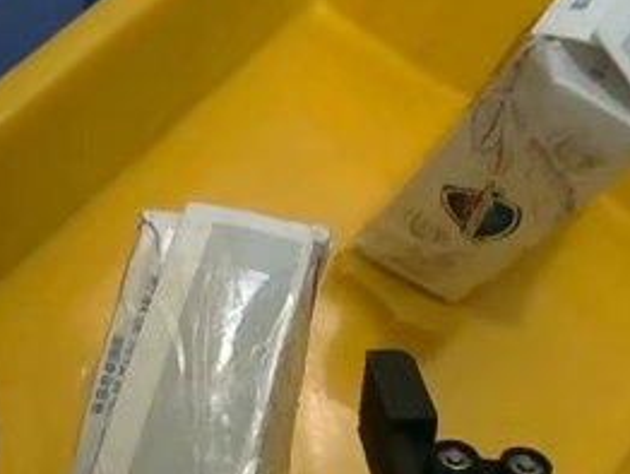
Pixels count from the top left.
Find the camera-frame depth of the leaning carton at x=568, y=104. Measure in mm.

That's 196 mm.

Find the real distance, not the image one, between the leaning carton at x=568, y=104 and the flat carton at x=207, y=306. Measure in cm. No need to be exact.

roughly 9 cm

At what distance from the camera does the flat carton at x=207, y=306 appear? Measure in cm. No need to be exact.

The camera is 15 cm from the flat carton at x=207, y=306.

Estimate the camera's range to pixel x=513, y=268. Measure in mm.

I'd estimate 290 mm.

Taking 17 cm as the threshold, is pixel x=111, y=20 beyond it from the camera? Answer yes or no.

Yes.

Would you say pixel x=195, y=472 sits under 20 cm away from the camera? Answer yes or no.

Yes.

